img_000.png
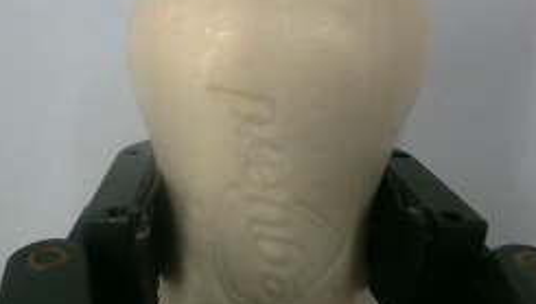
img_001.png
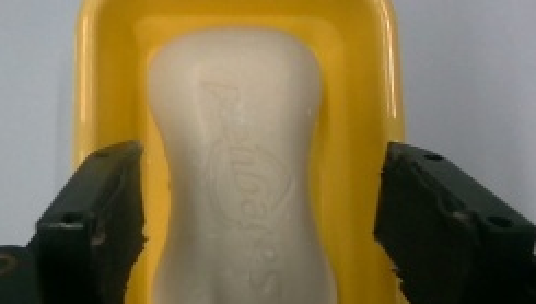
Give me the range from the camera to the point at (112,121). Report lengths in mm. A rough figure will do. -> 137 millimeters
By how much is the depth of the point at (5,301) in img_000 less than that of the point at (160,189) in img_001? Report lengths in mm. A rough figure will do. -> 87 millimeters
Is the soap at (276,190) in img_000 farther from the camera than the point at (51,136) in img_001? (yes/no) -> no
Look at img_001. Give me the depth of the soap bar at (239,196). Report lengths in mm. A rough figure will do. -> 122 millimeters
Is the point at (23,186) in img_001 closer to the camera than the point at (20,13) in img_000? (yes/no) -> no
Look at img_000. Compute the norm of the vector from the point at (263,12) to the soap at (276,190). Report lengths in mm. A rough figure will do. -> 27 millimeters
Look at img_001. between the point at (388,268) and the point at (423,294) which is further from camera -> the point at (388,268)
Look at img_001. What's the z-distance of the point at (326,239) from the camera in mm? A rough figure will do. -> 154 millimeters
